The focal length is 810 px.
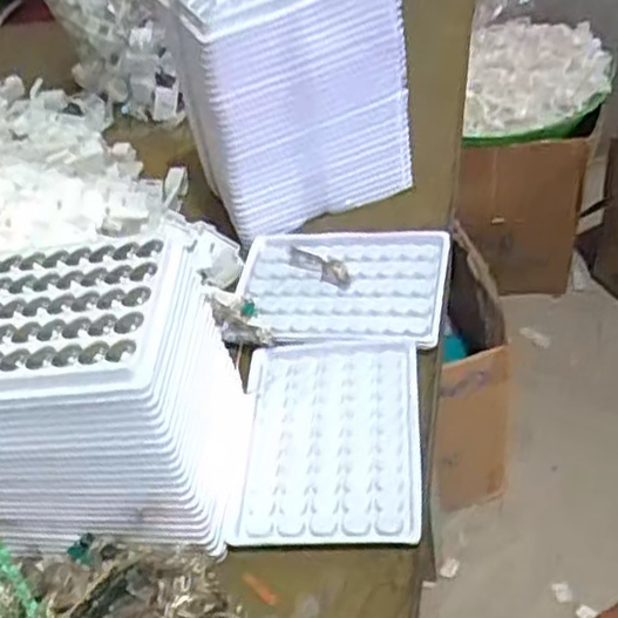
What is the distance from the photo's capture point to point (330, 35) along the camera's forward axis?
1.666 ft

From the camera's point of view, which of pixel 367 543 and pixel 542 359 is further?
pixel 542 359

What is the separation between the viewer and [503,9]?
4.860ft

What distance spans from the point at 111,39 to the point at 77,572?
0.46m

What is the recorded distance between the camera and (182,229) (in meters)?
0.56

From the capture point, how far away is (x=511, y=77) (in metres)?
1.37

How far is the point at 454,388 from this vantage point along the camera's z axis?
3.183 feet

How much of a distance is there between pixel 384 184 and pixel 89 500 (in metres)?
0.32

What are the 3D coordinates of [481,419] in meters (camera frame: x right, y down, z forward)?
(0.258, 0.166, 1.220)

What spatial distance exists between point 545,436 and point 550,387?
0.09m

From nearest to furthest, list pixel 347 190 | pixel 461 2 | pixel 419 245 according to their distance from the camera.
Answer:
1. pixel 419 245
2. pixel 347 190
3. pixel 461 2

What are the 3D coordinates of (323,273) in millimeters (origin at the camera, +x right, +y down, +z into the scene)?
(9, -22, 516)

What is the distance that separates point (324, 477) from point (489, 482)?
842 millimetres

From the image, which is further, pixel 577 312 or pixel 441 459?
pixel 577 312

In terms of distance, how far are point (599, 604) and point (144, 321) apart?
94.7cm

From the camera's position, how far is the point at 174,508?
1.197ft

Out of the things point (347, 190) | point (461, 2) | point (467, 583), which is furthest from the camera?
point (467, 583)

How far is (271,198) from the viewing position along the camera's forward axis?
556mm

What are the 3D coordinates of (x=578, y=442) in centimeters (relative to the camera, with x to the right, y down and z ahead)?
(41.5, 20.7, 125.8)

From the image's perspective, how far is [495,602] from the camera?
42.70 inches

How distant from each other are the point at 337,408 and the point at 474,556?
2.550ft

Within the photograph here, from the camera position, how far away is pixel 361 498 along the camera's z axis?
39.8 cm

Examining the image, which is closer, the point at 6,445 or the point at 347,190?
the point at 6,445
